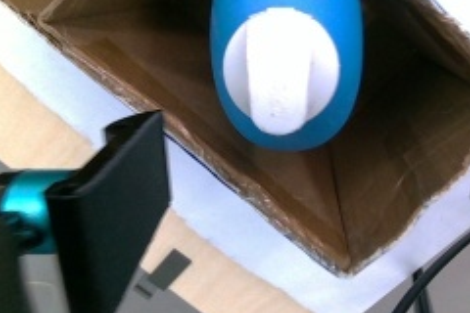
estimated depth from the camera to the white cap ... 108mm
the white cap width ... 32mm
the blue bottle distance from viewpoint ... 110mm
